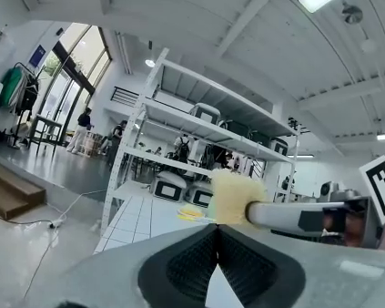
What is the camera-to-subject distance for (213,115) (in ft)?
4.57

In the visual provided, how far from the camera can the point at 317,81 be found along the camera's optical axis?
5.242ft

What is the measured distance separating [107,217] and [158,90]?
1523 mm

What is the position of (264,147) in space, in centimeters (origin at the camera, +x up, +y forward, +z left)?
(7.1, 140.0, -80.2)

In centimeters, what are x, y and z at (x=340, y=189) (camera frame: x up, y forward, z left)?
(-4.6, 11.3, -18.8)

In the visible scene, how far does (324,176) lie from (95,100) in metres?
9.75

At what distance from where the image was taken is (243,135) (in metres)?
1.46

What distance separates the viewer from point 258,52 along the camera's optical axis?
1.68m

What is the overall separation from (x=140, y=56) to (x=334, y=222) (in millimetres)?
8161

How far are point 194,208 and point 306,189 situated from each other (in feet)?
18.24

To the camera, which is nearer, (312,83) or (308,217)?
(308,217)

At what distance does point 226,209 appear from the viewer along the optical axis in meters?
0.14

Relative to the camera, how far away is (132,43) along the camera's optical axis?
5067mm

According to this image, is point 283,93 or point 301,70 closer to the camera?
point 301,70

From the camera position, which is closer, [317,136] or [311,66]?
[311,66]

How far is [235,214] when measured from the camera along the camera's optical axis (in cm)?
13.6

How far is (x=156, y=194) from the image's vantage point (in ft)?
4.08

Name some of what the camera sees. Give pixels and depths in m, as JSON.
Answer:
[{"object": "scrubber", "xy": [235, 198], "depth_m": 0.140}]
